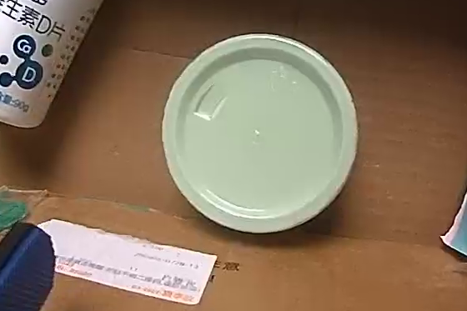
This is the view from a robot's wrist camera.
Which arrow key, right or left, moves a cursor on this image from the white vitamin bottle at 37,7 toward the pale green lid at 259,130? Right.
Compared with the pale green lid at 259,130, does the white vitamin bottle at 37,7 have more room between it and the photo's top edge? No.
Moving from the white vitamin bottle at 37,7 to the pale green lid at 259,130, does the horizontal pixel coordinate increase? Yes.
